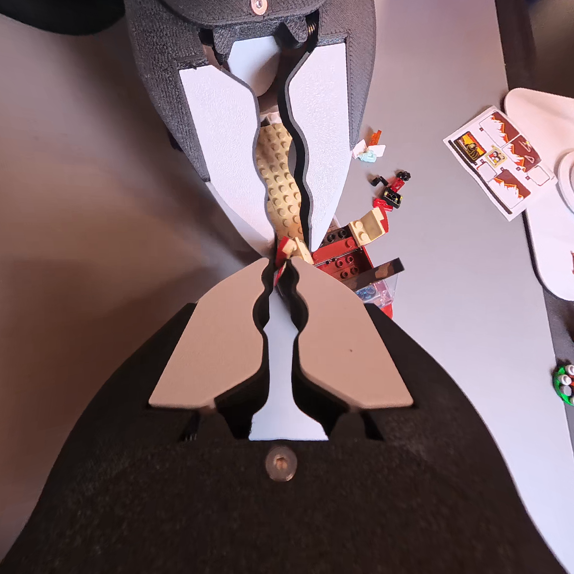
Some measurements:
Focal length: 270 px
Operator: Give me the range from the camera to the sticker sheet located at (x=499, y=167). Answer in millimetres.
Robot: 257 millimetres
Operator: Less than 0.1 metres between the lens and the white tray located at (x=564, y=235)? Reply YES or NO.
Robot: NO
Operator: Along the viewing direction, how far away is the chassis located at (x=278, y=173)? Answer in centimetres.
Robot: 19 centimetres
